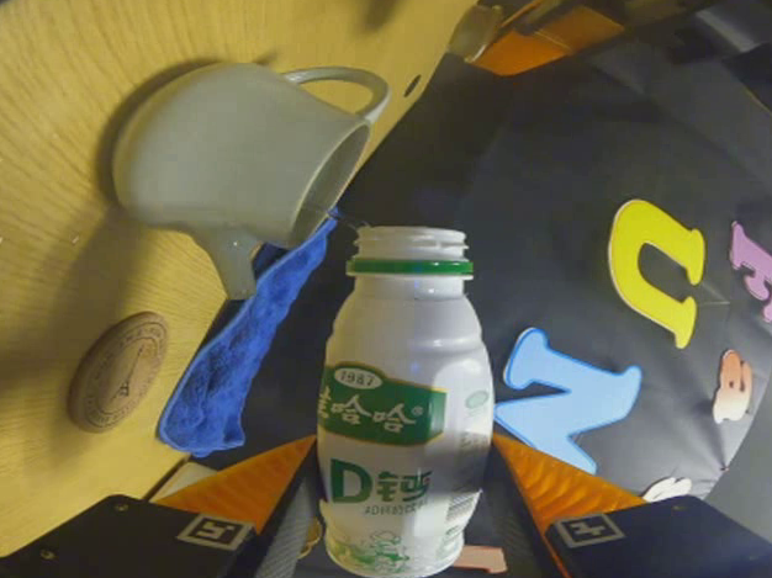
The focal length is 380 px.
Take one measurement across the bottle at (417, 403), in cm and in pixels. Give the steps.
Actual size ≈ 5.5 cm
Opposite edges: (317, 403), (492, 403)
Size in pixels = 492 − 317 = 175 px
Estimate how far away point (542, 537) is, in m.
0.07
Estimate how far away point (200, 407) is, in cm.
30.5
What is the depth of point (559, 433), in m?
0.52
